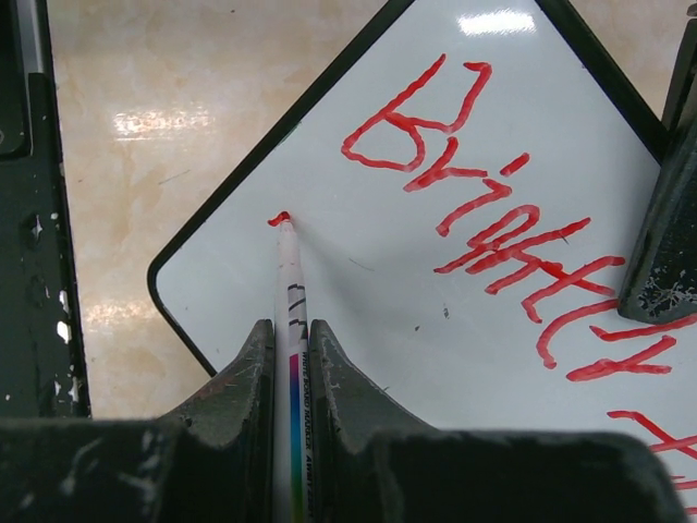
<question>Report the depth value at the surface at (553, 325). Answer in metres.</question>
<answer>Approx. 0.158 m.</answer>
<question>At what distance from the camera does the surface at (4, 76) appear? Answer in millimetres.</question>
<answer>Approx. 239 mm.</answer>
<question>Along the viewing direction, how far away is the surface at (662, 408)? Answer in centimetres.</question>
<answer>Approx. 15.5 cm.</answer>
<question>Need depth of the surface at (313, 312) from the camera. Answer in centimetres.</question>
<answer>Approx. 19.5 cm.</answer>
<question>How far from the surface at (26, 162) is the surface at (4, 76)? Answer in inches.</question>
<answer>Approx. 1.8 in.</answer>
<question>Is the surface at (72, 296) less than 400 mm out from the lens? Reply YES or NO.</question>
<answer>YES.</answer>
